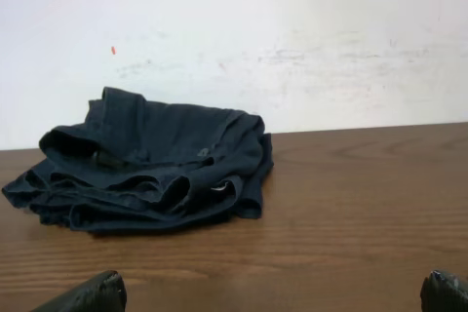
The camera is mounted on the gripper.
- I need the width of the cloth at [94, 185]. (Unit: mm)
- 256 millimetres
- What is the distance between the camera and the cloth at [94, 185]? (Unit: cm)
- 35.3 centimetres
